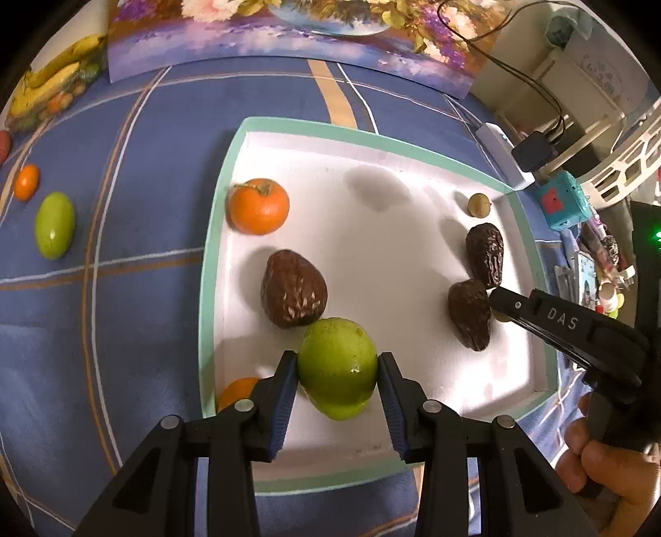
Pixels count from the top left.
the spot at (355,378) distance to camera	10.0 centimetres.
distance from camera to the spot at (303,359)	10.6 centimetres.
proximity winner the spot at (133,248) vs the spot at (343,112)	The spot at (133,248).
